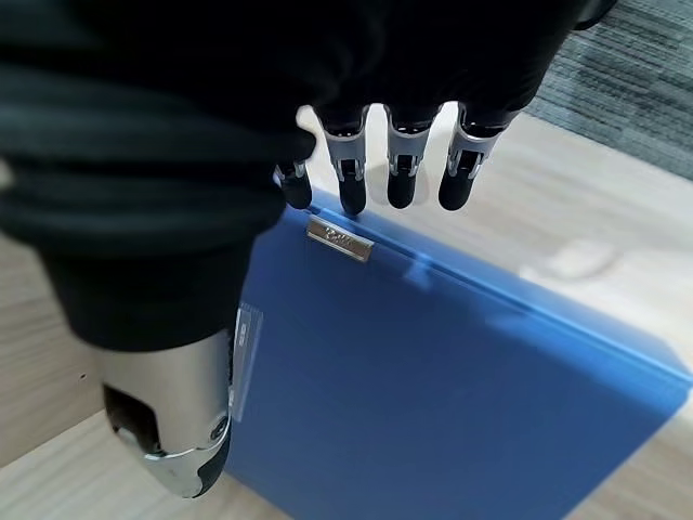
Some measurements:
The range from the camera to point (68, 393) is 32 centimeters.
Depth-wise, of point (534, 395) and point (224, 376), the nearer is point (224, 376).
Of the two, point (435, 249) and point (147, 320), the farther is point (435, 249).
The camera sees point (624, 346) at a depth of 13 centimeters.
The image puts point (679, 62) at a depth of 45 centimeters.
